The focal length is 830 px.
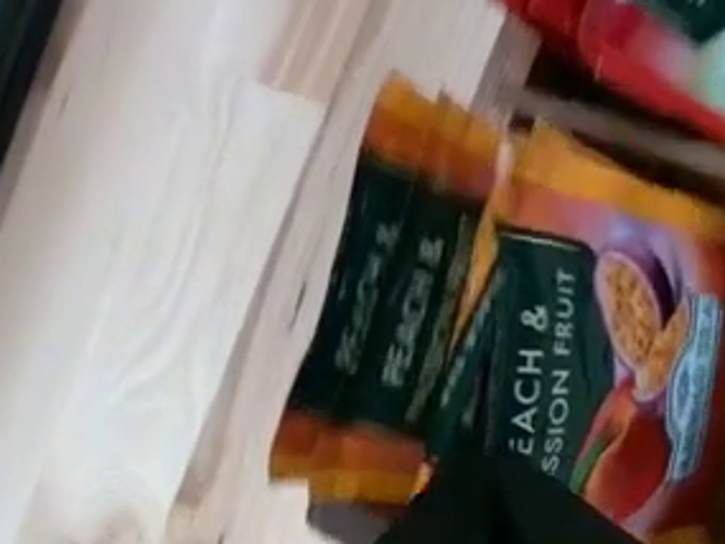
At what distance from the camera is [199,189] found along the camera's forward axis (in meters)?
0.227

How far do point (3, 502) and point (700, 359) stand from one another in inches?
7.76

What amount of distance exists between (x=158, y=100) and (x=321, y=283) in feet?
0.237

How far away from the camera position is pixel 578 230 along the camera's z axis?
122 mm

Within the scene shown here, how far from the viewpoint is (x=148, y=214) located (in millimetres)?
232

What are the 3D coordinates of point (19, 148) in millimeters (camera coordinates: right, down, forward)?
(-100, -35, 251)

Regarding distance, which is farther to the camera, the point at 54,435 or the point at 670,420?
the point at 54,435

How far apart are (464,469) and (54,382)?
0.170 metres

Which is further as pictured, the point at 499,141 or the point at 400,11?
the point at 400,11

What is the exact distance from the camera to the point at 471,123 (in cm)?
13.2

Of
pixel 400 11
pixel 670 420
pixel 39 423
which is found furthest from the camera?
pixel 39 423

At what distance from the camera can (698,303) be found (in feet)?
0.425

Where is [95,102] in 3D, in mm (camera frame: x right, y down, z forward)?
(-75, -47, 243)

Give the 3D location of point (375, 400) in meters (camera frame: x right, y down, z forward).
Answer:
(0.002, 0.020, 0.128)

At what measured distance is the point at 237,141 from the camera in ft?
0.739

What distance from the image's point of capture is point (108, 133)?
0.240m

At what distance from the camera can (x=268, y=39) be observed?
22.6cm

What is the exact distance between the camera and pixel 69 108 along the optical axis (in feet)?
0.808

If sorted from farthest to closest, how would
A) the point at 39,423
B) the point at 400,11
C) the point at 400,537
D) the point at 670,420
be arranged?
the point at 39,423 > the point at 400,11 > the point at 670,420 > the point at 400,537

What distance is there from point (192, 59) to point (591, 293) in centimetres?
15.0

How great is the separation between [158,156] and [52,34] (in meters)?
0.054

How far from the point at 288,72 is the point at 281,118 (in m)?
0.012

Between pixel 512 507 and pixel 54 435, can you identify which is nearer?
pixel 512 507
